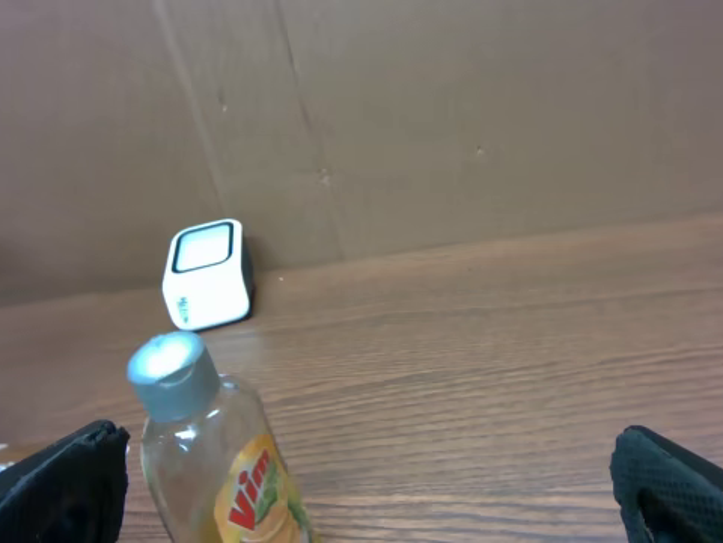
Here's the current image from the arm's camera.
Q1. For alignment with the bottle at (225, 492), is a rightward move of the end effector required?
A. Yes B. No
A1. B.

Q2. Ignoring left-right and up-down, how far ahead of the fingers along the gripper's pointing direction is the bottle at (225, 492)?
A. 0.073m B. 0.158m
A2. A.

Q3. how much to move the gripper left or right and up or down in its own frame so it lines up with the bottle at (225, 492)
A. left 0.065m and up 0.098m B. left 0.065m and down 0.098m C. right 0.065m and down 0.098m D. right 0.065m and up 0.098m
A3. B.

